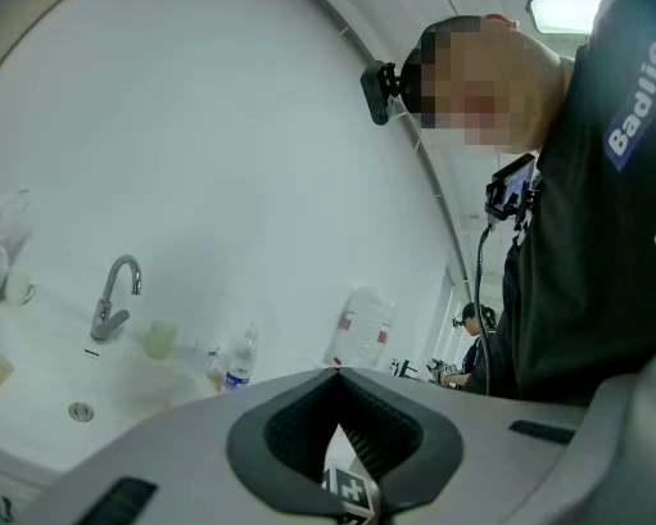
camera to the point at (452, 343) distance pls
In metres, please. 3.29 m
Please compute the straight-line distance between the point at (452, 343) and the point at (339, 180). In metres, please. 3.95 m
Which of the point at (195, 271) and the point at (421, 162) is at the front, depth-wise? The point at (195, 271)
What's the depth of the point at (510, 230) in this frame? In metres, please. 1.90 m
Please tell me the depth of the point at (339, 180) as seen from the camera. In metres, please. 1.00 m
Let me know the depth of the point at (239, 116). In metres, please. 0.62 m
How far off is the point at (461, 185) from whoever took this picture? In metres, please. 1.90 m
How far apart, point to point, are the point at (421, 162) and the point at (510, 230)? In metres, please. 1.50 m
